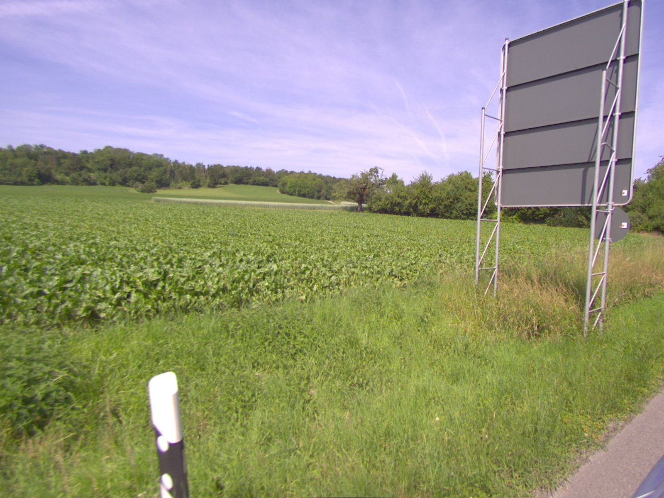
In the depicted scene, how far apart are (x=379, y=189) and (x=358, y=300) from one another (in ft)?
198

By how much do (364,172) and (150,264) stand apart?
58593 millimetres

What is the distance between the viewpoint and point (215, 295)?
22.3 feet

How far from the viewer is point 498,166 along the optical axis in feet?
27.8

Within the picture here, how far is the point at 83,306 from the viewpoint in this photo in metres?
5.22

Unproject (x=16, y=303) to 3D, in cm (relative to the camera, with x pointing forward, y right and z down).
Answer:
(517, -379, 64)

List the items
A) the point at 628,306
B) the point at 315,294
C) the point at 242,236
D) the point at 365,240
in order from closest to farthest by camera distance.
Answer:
1. the point at 315,294
2. the point at 628,306
3. the point at 242,236
4. the point at 365,240

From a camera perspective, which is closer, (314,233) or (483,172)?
(483,172)

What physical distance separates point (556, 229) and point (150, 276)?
44.0 meters

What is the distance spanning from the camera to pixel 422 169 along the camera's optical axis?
61.0 metres

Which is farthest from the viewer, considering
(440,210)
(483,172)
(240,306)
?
(440,210)

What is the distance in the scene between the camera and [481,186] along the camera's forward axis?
7895 mm

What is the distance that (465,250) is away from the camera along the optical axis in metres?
17.7

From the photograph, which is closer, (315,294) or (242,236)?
(315,294)

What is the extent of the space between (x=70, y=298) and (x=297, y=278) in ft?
13.2

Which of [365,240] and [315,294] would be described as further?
[365,240]

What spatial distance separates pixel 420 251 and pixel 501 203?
7492 millimetres

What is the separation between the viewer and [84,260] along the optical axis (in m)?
9.12

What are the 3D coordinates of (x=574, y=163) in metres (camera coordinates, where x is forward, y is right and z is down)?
(7.30, 4.43, -1.50)

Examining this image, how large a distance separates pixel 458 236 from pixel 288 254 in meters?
20.3

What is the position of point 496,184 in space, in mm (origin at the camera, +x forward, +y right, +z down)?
(8300, 3375, -1282)

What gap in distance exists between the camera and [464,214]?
5749 cm

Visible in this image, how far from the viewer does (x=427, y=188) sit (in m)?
60.0
